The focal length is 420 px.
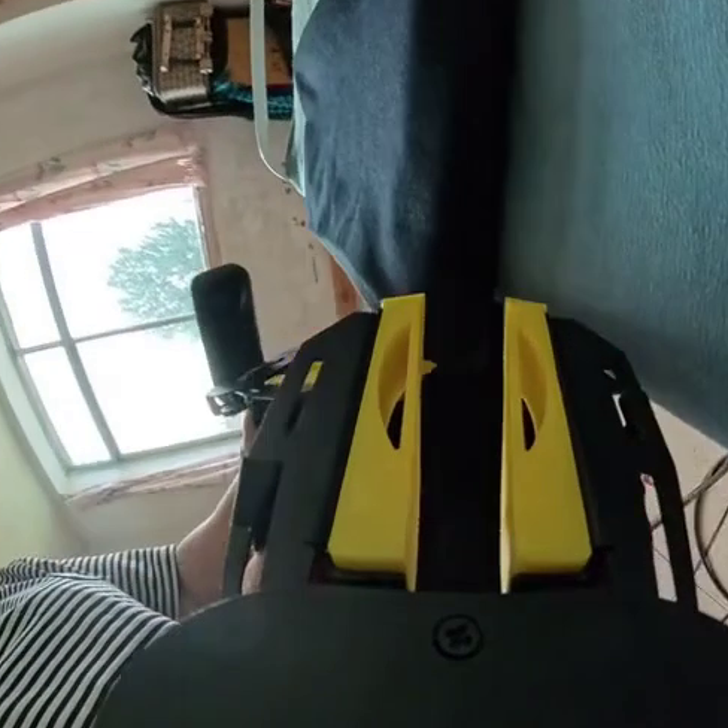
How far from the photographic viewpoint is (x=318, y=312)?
3.80 m

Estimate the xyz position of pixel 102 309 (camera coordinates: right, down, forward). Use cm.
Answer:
(-238.4, -41.5, 345.0)

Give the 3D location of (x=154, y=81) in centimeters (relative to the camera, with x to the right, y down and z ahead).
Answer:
(-124.6, -146.9, 186.9)

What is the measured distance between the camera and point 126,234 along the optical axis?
316.5 centimetres

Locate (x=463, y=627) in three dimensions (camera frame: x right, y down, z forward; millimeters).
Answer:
(11, 36, 49)

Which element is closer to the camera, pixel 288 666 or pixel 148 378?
pixel 288 666

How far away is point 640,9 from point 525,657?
16.2 cm

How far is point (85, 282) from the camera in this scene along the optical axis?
10.823 feet

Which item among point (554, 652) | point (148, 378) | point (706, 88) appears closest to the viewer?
point (554, 652)

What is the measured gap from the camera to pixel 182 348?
3.83 m

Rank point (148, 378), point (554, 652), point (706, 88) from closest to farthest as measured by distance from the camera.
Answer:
point (554, 652) < point (706, 88) < point (148, 378)

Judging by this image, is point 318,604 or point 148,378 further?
point 148,378

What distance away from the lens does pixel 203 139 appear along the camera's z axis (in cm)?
280.3

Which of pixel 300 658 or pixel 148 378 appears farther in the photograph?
pixel 148 378

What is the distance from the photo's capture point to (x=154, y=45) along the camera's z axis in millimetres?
1766

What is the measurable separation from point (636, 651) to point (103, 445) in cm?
496.5

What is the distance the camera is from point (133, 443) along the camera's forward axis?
4.18m

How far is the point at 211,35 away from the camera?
5.978ft

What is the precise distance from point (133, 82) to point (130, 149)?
1.616 ft

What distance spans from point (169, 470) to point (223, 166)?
115.74 inches

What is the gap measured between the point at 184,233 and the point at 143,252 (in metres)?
0.40

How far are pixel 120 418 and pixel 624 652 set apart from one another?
473.9 cm

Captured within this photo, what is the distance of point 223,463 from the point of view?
415.6 cm
